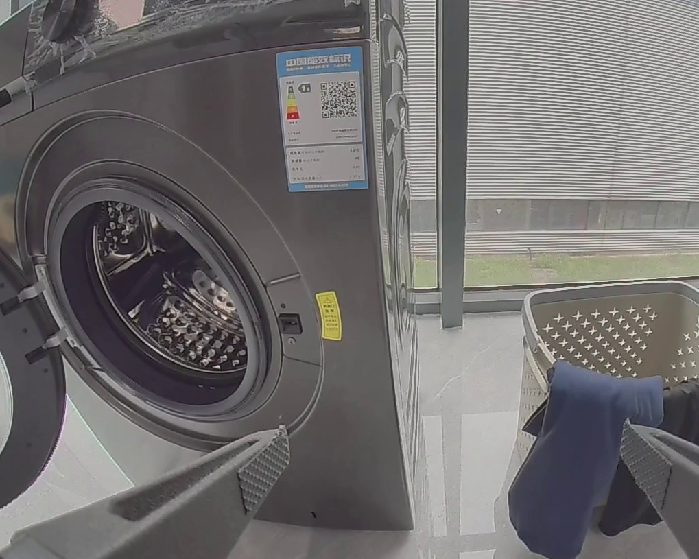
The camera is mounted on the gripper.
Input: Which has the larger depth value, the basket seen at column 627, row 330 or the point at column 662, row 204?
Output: point at column 662, row 204
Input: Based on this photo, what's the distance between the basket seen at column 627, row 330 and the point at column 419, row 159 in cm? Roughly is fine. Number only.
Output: 68
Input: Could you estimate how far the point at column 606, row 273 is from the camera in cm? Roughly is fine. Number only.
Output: 106
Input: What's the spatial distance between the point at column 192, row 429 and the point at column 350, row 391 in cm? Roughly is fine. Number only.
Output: 28
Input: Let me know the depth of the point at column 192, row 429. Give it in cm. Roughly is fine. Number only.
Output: 51
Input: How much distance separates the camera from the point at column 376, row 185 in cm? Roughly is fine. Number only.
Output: 28
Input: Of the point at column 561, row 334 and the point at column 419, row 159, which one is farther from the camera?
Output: point at column 419, row 159
